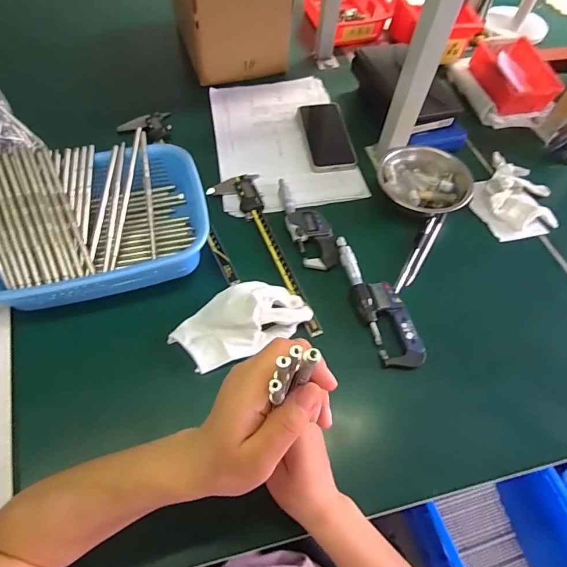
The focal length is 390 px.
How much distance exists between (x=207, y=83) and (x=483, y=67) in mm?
498

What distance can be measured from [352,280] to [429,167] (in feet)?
0.759

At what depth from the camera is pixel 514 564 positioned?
0.852m

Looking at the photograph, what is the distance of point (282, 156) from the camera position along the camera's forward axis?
0.634m

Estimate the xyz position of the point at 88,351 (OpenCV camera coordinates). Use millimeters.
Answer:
(-236, 80, 460)

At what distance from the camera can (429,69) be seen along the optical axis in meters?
0.489

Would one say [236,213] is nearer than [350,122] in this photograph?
Yes

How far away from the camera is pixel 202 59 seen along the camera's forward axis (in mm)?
673

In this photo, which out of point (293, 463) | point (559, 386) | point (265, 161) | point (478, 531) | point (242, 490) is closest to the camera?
point (242, 490)

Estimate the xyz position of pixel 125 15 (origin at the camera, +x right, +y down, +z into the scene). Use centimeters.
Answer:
(-41.8, -70.9, 98.3)

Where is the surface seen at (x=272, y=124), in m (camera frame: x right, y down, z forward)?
(-0.021, -0.278, 0.673)

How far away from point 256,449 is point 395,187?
44.2 cm

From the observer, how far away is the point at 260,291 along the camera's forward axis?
1.548 feet

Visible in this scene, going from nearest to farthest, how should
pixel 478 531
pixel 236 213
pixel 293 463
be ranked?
pixel 293 463
pixel 236 213
pixel 478 531

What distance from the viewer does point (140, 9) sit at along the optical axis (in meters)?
0.982

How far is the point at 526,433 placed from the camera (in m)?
0.428

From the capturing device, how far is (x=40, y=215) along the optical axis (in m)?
0.473

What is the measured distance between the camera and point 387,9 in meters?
0.789

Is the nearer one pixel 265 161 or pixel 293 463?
pixel 293 463

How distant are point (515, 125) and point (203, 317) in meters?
0.623

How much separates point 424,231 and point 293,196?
0.191m
